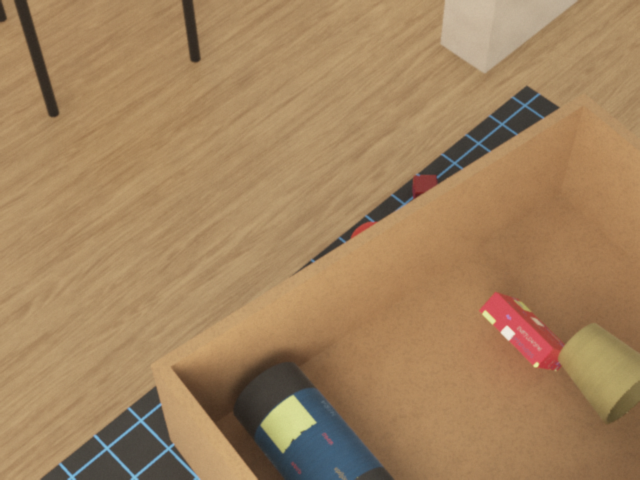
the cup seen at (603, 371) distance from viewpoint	4.0 ft
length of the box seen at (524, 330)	0.4 ft
